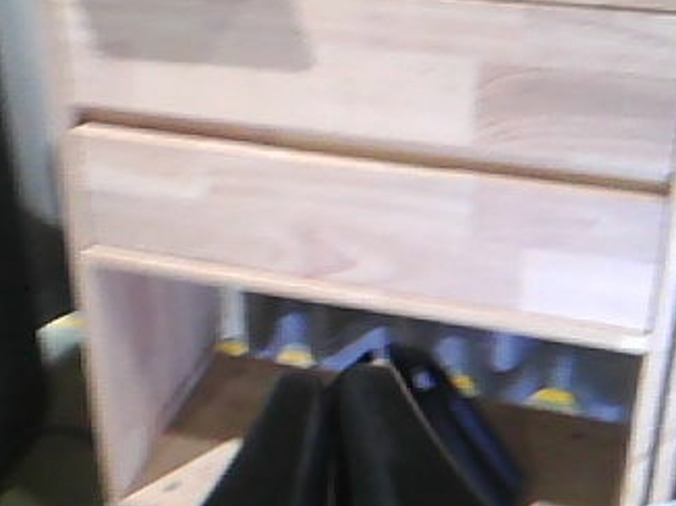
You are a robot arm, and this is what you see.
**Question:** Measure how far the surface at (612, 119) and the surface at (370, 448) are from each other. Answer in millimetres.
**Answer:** ~771 mm

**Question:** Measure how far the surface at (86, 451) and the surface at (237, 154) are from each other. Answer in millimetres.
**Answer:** ~689 mm

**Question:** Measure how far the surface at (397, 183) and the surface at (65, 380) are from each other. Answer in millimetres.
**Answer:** ~859 mm

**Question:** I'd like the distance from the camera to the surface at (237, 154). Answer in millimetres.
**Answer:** ~938 mm

